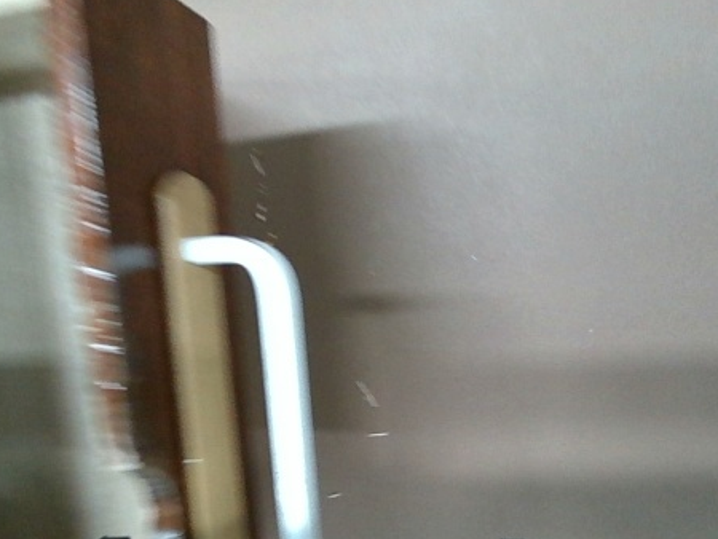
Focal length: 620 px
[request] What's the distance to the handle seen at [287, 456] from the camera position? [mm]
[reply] 194 mm
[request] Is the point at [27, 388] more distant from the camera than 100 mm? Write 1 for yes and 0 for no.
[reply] 1
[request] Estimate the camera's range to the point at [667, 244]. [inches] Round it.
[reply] 12 in
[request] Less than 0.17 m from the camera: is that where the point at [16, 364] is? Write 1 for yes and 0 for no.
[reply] 0
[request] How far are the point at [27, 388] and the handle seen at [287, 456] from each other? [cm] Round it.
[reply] 10 cm
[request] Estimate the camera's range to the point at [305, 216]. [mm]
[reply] 348 mm
